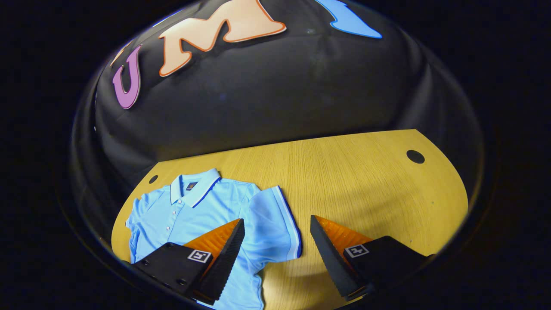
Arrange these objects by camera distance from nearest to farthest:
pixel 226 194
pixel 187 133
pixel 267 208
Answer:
pixel 267 208 → pixel 226 194 → pixel 187 133

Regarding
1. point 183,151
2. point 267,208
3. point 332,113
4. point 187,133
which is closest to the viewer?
point 267,208

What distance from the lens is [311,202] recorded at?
0.686 ft

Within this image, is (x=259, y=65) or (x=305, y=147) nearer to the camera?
(x=259, y=65)

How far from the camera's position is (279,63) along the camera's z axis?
236 millimetres

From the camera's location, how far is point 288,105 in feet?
1.021

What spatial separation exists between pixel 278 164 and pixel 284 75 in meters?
0.234

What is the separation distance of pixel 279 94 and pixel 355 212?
0.313 meters

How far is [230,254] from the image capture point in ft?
0.261

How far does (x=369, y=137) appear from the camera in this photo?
1.048 feet

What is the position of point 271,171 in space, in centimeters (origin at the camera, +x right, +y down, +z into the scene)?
(-0.9, 3.1, 29.6)

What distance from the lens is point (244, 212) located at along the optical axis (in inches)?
8.77

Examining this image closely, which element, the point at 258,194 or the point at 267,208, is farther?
the point at 258,194

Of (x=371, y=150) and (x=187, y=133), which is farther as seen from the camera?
(x=187, y=133)

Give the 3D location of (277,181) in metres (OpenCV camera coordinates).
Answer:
(0.003, 0.051, 0.266)

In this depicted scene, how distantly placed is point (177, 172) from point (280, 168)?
0.368 meters

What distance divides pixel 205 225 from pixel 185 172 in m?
0.257

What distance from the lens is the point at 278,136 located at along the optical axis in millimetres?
376

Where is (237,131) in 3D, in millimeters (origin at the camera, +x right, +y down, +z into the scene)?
(-107, -87, 371)

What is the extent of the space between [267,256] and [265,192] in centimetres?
13.3

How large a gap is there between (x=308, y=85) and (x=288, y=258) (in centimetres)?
37.2

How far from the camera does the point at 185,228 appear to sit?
7.76 inches

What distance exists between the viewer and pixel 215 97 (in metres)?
0.299
